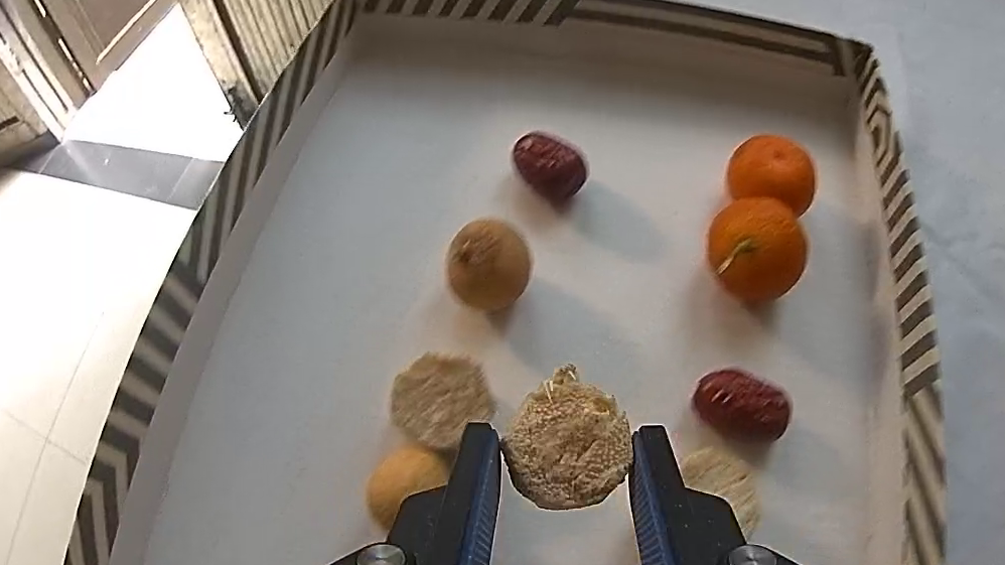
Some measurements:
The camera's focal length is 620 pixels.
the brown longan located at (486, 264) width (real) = 2.6 cm
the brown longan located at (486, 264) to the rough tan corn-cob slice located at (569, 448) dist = 7.5 cm
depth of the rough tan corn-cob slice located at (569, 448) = 11.6 cm
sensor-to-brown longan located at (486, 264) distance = 17.6 cm
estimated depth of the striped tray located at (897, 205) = 18.4 cm
